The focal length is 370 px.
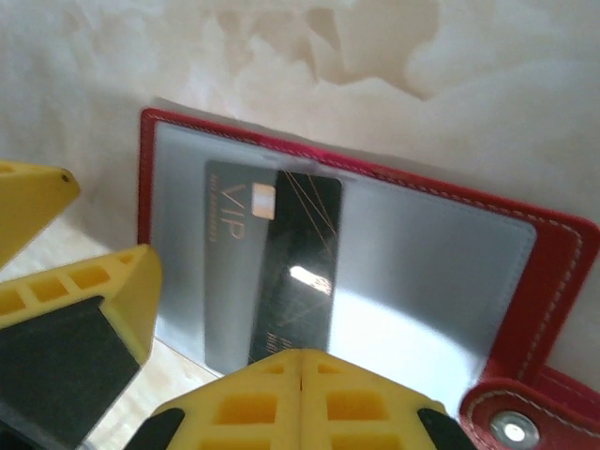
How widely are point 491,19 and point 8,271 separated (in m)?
0.325

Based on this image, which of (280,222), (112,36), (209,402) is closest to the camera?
(209,402)

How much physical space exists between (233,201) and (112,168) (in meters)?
0.079

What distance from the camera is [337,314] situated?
12.5 centimetres

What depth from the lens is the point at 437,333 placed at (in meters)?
0.109

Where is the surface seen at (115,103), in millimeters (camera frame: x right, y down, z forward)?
(-84, -57, 167)

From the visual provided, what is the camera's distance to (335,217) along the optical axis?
11.9 cm

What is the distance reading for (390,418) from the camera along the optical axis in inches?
2.41

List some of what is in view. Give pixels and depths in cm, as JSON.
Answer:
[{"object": "dark credit card", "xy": [298, 262], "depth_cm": 12.9}]

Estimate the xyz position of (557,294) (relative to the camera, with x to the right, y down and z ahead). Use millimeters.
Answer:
(65, 17, 92)

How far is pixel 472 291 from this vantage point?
102 mm

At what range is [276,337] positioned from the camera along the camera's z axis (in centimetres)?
14.2

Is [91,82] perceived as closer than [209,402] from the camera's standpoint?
No

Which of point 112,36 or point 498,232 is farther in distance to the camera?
point 112,36

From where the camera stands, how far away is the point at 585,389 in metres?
0.095

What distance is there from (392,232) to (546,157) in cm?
4.3

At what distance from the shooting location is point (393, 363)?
11.8cm

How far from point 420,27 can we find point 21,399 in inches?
5.68
